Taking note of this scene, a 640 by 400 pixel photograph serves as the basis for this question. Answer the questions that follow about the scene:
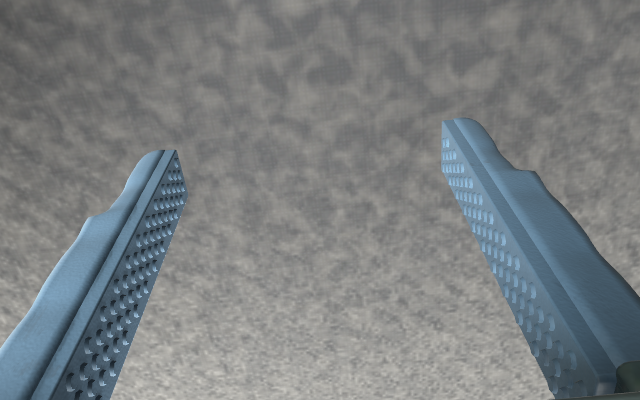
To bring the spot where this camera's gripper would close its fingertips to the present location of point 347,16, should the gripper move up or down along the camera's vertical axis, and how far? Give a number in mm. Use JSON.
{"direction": "up", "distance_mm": 288}

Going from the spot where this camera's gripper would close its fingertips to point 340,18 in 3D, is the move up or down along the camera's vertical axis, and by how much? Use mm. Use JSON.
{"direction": "up", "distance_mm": 285}

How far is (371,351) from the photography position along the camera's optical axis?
1.25 meters

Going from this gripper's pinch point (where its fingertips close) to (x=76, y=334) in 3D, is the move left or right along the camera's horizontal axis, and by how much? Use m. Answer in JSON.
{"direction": "left", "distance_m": 0.041}

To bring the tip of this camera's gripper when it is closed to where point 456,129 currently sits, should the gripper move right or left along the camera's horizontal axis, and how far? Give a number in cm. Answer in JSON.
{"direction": "right", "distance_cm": 4.2}

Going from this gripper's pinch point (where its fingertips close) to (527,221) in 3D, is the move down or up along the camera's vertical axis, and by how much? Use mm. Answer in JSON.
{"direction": "down", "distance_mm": 17}

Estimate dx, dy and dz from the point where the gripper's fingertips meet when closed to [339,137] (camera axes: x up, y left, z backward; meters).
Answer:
(0.102, -0.039, -0.814)

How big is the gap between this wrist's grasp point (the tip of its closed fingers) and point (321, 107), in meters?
0.80

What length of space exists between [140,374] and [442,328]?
71.8 cm

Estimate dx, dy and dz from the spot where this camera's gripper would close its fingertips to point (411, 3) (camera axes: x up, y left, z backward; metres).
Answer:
(0.306, -0.151, -0.701)

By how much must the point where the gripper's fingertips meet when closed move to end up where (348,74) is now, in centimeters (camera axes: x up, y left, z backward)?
(20.4, -5.2, -75.7)

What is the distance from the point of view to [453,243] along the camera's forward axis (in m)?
1.11

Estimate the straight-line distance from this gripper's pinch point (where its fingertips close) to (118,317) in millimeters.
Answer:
79

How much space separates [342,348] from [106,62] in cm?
78.8

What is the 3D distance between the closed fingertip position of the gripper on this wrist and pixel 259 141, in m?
0.83

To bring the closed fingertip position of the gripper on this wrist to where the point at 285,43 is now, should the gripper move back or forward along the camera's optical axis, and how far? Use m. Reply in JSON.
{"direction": "forward", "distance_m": 0.728}

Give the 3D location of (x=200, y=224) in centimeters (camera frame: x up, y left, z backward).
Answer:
(-4.9, 23.8, -106.7)

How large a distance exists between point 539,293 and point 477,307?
1164 millimetres

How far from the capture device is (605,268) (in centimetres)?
9.5

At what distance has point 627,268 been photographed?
115.0cm
